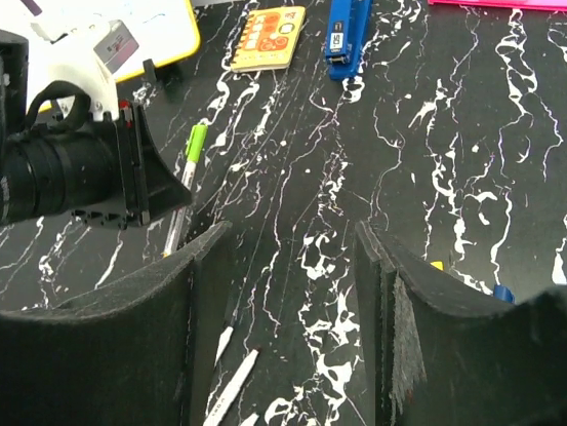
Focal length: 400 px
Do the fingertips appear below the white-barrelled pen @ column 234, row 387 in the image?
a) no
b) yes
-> a
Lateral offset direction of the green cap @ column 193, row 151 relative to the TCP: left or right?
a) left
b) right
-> a
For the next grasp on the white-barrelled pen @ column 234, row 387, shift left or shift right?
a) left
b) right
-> a
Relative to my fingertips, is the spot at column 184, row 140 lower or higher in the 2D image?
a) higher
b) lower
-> a
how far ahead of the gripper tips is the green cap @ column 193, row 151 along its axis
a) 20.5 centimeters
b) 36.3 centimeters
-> a
